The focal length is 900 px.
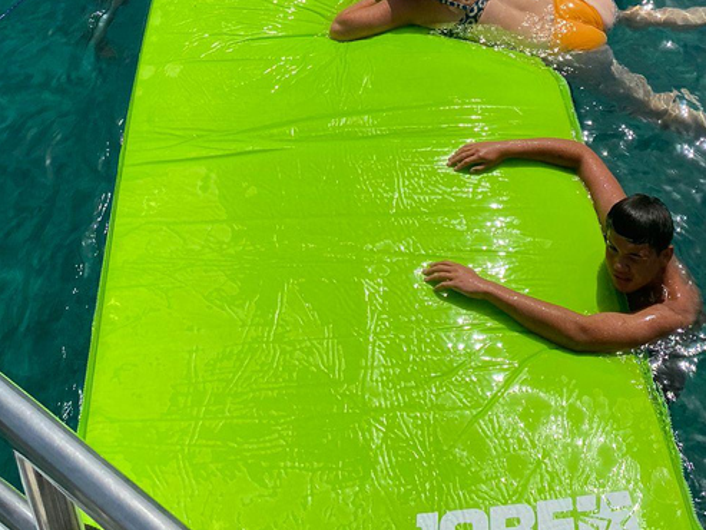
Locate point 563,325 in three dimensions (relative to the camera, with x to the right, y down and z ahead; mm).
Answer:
(689, 199, 2961)

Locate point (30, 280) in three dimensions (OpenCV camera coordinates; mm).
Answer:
(-1369, 64, 3832)

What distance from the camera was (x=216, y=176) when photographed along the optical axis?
3.48 m

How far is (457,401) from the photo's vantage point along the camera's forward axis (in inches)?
112

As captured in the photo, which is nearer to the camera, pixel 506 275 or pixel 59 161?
pixel 506 275

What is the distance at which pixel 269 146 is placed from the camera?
356 centimetres

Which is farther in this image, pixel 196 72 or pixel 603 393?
pixel 196 72

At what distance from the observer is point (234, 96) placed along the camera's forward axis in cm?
374

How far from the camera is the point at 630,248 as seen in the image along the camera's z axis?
2967 mm

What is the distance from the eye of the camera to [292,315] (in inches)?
121

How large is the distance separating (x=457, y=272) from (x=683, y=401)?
95cm

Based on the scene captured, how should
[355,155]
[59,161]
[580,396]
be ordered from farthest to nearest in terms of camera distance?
[59,161] → [355,155] → [580,396]

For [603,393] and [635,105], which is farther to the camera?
[635,105]

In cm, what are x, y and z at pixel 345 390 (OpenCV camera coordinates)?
(-2, 40, 290)

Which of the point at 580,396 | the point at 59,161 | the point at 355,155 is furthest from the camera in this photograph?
the point at 59,161

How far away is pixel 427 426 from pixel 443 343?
0.32 metres

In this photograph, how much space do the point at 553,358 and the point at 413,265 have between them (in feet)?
1.94

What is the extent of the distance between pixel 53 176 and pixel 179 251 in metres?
1.27

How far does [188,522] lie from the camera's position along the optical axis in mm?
2598

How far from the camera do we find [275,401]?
9.40 ft

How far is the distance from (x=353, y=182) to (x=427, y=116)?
18.6 inches

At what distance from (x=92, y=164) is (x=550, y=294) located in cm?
226

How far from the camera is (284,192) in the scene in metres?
3.42
